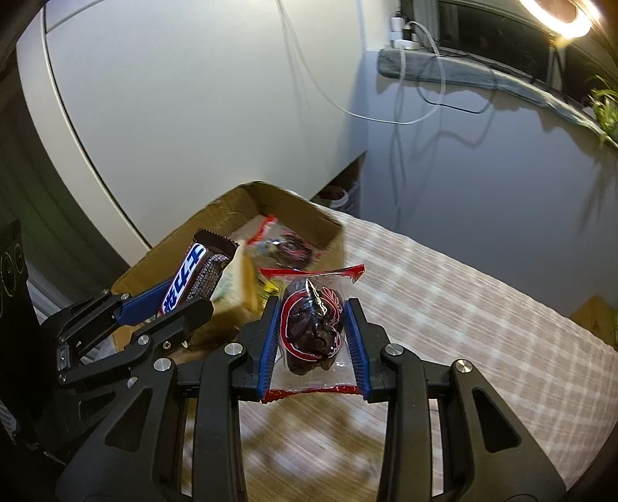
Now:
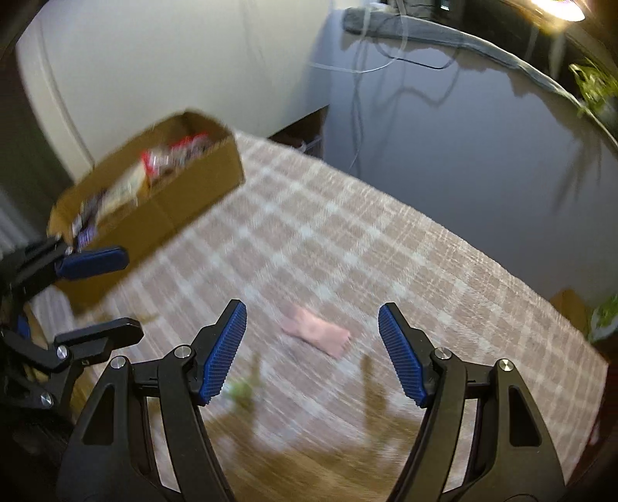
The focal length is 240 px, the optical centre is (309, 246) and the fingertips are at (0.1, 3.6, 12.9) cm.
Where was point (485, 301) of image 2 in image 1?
[523, 331]
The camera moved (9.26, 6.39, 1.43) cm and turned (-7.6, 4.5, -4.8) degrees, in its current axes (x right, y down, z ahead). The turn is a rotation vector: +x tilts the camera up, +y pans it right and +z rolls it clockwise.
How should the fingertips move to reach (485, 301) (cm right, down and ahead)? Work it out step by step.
Same point in image 1: (523, 331)
Lens distortion: too large to triangulate
Depth by eye ≈ 17.9 cm
Right of the camera ≈ 16.9 cm
Down from the camera ≈ 5.2 cm
From the fingertips = (right, down, depth) - fingertips = (16.9, 5.2, 17.9) - (0.1, 3.6, 12.9) = (16.8, 1.6, 5.0) cm
Would closing now pinch that exact spot? no
